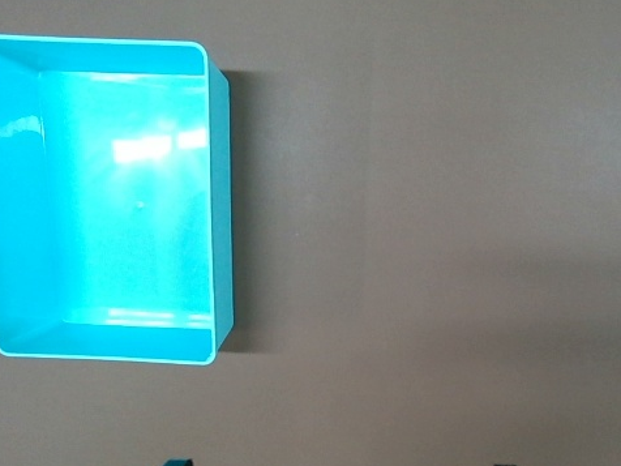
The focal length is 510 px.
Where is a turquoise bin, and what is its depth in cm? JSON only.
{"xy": [98, 139], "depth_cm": 58.3}
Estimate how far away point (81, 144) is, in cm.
58.5
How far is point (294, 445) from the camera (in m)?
0.667
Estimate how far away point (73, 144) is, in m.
0.584
